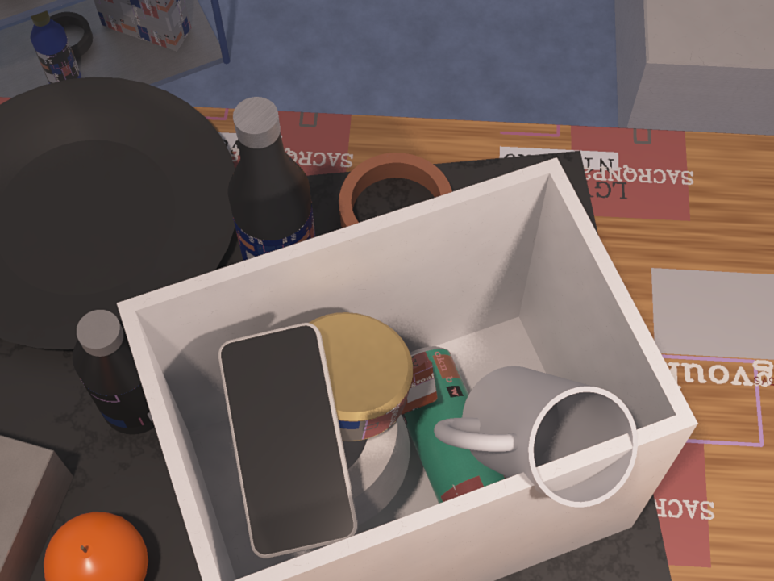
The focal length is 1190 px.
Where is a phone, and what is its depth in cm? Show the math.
Pixel: (287, 440)
Edges: (234, 450), (340, 429)
Size in the image = √((340 − 234)² + (450 − 429)²) = 108 px
True size ≈ 6.9 cm
Distance from the camera = focal length × true size ÷ size in the image = 1190 × 6.9 ÷ 108 = 76.0 cm
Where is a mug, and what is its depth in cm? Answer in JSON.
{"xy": [558, 435], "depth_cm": 78.4}
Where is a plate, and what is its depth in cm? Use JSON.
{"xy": [103, 202], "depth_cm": 102.7}
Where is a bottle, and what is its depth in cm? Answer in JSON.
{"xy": [111, 373], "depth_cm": 84.3}
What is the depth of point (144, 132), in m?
1.054
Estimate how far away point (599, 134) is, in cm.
106.2
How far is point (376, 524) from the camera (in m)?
0.898
